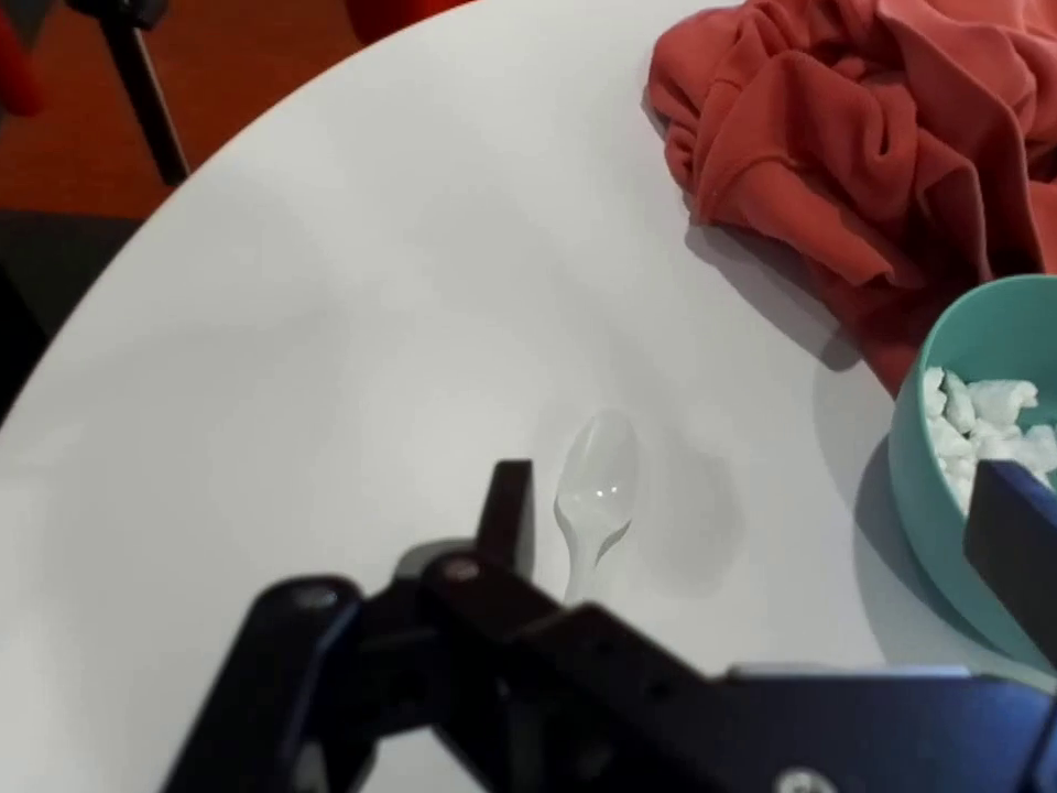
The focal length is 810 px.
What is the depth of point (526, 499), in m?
0.137
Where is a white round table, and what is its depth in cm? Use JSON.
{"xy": [306, 365], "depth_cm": 32.1}
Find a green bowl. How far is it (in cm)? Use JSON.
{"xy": [928, 551], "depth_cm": 30.0}
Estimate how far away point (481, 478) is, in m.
0.312
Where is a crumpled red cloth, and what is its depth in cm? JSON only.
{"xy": [878, 144], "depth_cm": 35.5}
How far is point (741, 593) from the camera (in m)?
0.309
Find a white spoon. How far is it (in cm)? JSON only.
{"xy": [597, 485], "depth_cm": 31.7}
